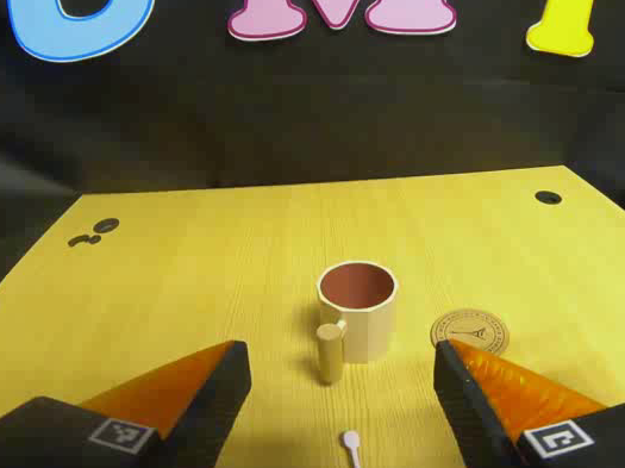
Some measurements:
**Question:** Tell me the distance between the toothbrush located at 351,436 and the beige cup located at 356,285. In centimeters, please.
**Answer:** 18 centimeters

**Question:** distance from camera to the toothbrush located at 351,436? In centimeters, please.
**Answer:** 27 centimeters

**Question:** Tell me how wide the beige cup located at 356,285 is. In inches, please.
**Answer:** 3 inches

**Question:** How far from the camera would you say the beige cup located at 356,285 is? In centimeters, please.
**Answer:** 39 centimeters

